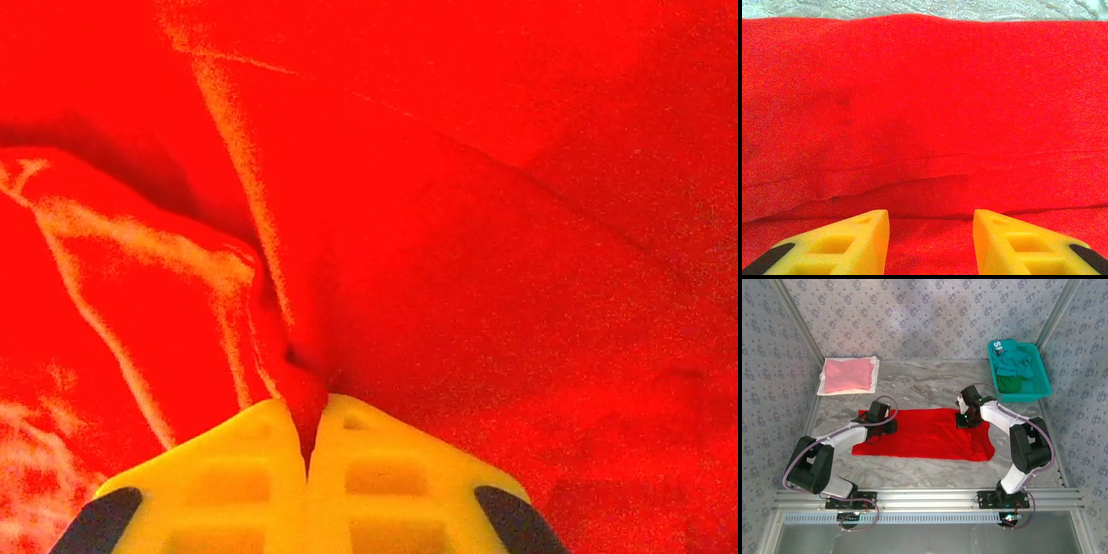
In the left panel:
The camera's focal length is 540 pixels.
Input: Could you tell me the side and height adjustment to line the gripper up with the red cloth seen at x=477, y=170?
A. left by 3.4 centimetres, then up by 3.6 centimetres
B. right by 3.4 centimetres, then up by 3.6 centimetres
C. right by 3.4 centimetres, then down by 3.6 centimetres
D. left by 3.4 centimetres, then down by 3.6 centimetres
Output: B. right by 3.4 centimetres, then up by 3.6 centimetres
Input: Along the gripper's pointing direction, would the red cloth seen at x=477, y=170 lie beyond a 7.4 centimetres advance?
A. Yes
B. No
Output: B. No
